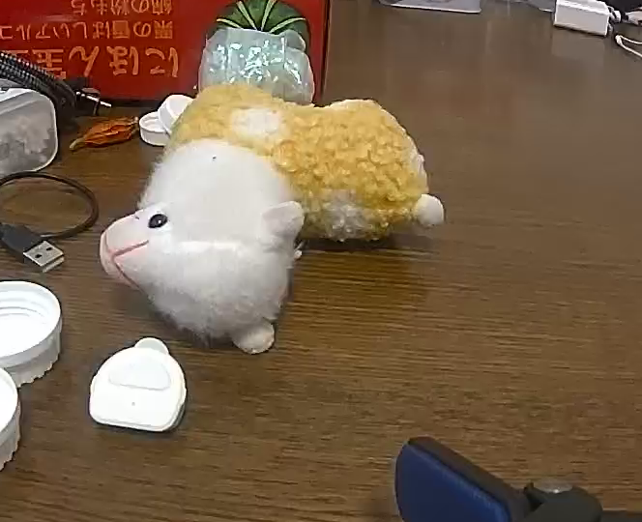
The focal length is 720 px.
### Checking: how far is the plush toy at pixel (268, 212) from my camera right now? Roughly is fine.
Around 9 in

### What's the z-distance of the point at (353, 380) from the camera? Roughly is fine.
Around 9 in

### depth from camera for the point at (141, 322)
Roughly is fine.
Around 10 in

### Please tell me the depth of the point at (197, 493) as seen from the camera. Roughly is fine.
Around 7 in

